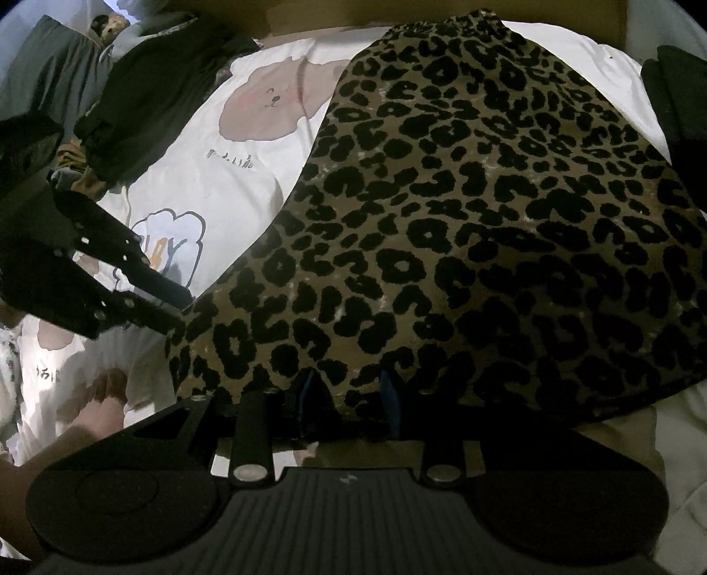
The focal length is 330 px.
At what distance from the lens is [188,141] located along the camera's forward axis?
1.238 feet

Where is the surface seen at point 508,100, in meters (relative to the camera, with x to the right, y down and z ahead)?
(0.118, -0.152, 0.193)

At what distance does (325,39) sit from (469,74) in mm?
301

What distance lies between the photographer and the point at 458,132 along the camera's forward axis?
0.20 m

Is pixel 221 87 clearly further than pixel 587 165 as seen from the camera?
Yes

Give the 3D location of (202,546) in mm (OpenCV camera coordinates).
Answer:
(-23, 37, 37)

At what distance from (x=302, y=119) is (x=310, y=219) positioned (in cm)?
16.1

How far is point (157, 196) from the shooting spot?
350 millimetres

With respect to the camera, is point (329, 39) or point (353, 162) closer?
point (353, 162)

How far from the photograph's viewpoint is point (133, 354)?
237 millimetres

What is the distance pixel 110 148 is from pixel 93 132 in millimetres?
50

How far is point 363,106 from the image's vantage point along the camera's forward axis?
229 mm

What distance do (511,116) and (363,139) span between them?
112 mm

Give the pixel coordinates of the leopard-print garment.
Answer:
(486, 221)

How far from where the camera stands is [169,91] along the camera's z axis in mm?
377

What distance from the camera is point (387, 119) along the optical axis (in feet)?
0.71

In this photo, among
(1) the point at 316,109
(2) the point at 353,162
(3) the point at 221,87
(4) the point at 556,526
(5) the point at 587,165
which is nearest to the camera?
(4) the point at 556,526

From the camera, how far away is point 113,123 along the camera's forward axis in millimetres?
348
